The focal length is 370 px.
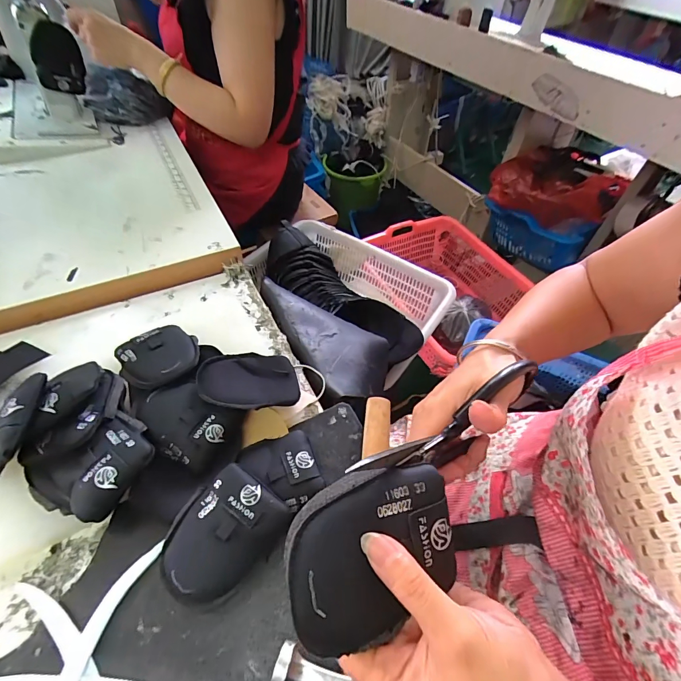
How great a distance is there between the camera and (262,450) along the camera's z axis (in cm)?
35.2

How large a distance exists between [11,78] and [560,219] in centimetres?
145.0

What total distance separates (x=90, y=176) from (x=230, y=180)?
0.308m

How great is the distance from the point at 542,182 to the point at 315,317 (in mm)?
988

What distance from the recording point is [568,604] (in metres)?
0.269

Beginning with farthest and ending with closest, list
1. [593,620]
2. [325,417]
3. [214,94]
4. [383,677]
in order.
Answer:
[214,94] → [325,417] → [593,620] → [383,677]

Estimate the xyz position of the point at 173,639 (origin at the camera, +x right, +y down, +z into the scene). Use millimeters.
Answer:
(-122, 219, 270)

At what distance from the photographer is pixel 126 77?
71.7 centimetres

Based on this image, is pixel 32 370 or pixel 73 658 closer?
pixel 73 658

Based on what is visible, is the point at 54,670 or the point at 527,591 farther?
the point at 527,591

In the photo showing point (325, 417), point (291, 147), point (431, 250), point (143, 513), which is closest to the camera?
point (143, 513)

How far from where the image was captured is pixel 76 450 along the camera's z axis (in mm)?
308

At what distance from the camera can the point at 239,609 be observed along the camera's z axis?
0.286 meters

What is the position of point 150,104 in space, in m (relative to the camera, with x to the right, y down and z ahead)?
(-0.384, -0.478, 0.745)

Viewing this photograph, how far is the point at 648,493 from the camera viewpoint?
0.228m

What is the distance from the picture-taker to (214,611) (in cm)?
28.3

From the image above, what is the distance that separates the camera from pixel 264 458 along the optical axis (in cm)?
34.3

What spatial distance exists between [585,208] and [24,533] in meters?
1.393

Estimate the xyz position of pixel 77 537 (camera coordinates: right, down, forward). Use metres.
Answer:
(-0.229, 0.171, 0.321)

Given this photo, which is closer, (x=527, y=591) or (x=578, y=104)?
(x=527, y=591)

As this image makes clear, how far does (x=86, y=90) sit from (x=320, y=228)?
1.745ft

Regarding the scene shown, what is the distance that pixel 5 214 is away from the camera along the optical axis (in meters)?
0.559

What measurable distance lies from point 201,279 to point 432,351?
0.594 meters
